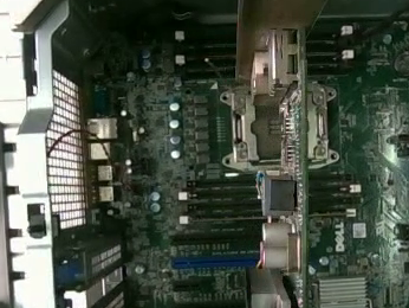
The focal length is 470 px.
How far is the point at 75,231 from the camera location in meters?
0.352

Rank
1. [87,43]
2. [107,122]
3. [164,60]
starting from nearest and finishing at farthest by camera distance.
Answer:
[87,43]
[107,122]
[164,60]

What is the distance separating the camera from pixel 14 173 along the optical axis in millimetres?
448

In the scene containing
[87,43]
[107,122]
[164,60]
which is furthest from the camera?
[164,60]

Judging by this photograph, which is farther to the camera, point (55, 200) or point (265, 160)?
point (265, 160)

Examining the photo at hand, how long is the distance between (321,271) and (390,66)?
0.193 m

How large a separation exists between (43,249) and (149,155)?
165 mm

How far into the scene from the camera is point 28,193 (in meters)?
0.272

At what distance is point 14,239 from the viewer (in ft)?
1.454

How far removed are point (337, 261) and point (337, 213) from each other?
43 mm

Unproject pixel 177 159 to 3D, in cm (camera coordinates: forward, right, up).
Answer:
(41.6, -2.4, -0.5)

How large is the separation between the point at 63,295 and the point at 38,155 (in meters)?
0.096

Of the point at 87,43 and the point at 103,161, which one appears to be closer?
the point at 87,43

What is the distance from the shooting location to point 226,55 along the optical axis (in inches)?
16.53

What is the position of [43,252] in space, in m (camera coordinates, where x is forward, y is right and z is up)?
(0.269, -0.092, -0.056)

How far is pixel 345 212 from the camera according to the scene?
1.303 ft

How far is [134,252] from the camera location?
415 millimetres

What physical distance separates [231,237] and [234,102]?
118 mm

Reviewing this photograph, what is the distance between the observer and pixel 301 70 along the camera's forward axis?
0.135 meters

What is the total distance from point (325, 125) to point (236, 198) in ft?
0.329

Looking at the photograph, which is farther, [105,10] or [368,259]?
[368,259]

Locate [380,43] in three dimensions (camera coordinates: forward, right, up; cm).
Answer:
(41.5, 15.7, 9.8)

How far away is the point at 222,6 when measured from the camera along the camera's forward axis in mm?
395
